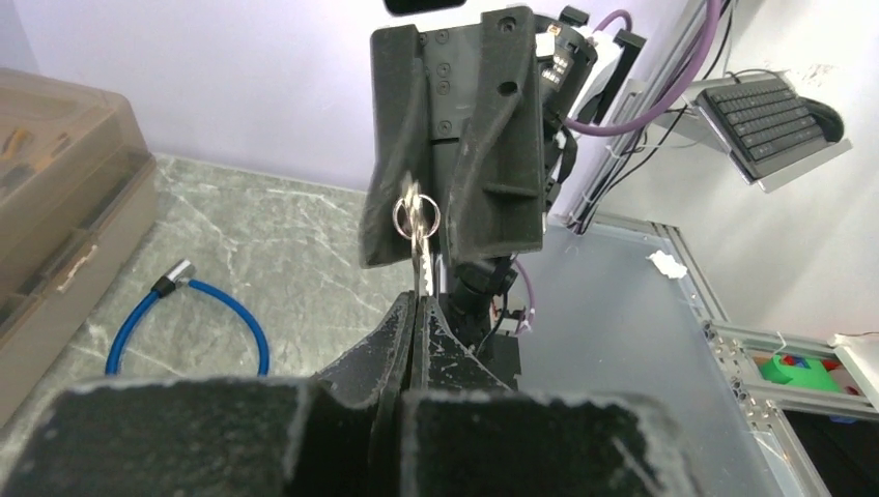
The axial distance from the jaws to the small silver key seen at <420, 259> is 0.019 meters.
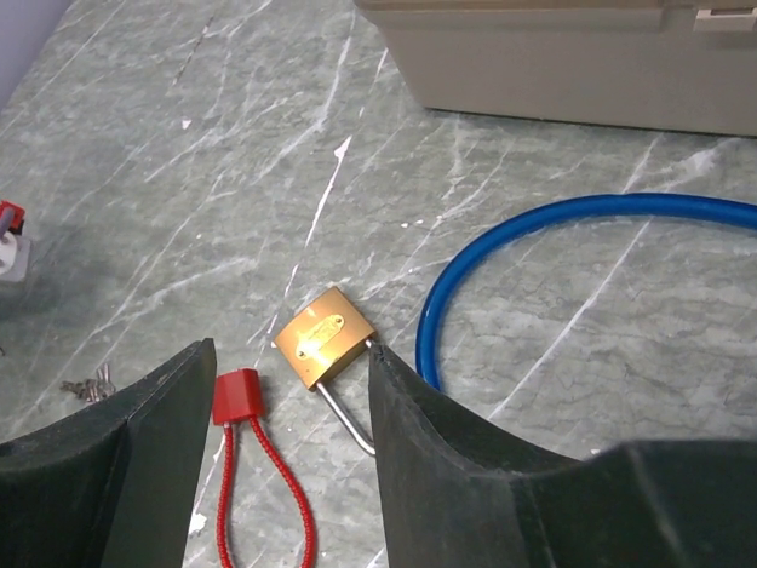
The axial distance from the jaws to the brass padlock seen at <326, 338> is 0.110 meters.
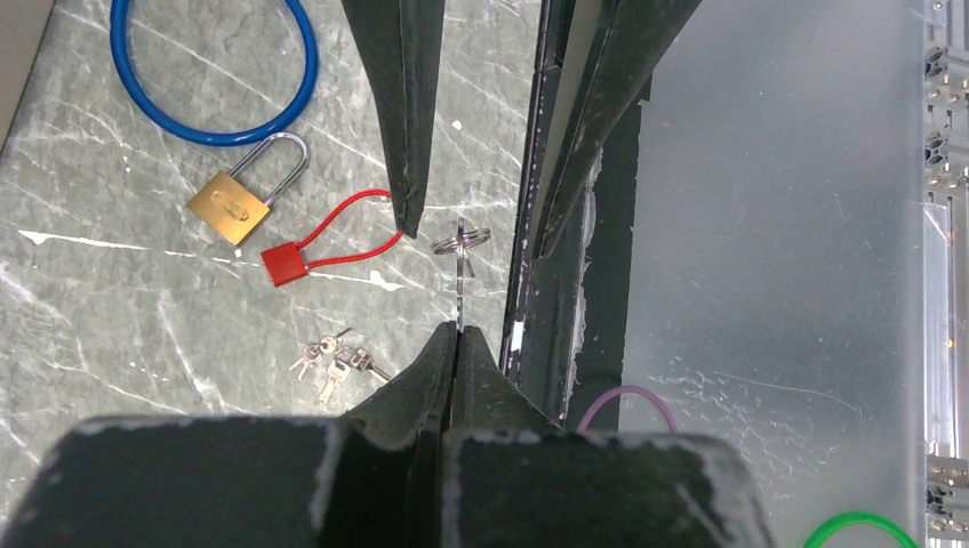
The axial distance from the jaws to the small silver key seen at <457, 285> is 0.215 meters.
